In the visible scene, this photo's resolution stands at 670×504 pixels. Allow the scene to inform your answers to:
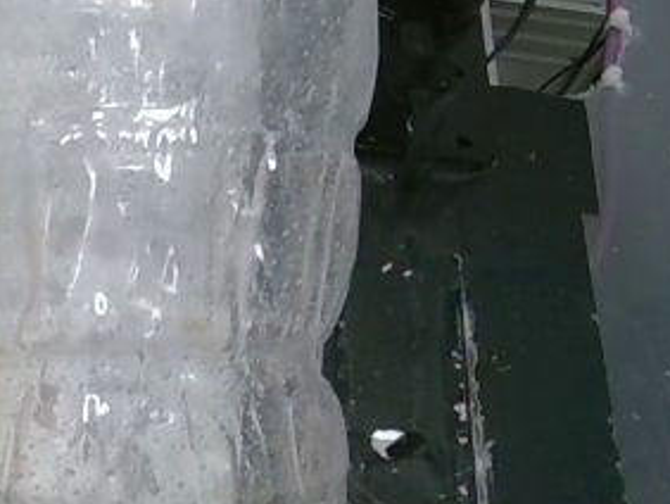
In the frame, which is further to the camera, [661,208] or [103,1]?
[661,208]

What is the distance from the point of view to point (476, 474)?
34.6 centimetres

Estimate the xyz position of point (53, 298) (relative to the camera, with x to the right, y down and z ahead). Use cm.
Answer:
(-3.1, 0.5, 10.0)

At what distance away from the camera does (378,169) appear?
41.6 centimetres

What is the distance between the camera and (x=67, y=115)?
0.333 feet

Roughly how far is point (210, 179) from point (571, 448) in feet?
0.942

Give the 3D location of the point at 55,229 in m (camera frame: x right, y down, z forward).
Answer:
(-0.031, -0.003, 0.100)

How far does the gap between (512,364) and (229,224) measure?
28.3 centimetres

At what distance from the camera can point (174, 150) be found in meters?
0.104

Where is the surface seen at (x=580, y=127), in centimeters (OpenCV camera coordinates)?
(10.7, -5.4, 45.4)

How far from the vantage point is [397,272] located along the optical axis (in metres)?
0.389

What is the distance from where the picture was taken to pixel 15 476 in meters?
0.099

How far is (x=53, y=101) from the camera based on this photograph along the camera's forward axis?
0.102m

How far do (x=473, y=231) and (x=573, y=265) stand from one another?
43 millimetres

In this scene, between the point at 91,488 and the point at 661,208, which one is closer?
the point at 91,488

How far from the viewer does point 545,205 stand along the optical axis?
1.391 feet

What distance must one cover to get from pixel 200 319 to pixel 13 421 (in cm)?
2.4

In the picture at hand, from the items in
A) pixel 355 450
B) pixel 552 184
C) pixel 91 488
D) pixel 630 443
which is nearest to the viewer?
pixel 91 488

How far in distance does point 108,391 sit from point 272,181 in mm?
31

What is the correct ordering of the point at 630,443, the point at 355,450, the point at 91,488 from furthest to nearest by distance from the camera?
the point at 630,443
the point at 355,450
the point at 91,488

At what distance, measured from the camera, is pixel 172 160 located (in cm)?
10.3

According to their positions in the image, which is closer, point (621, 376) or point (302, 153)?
point (302, 153)

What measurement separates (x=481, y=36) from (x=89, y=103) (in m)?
0.384
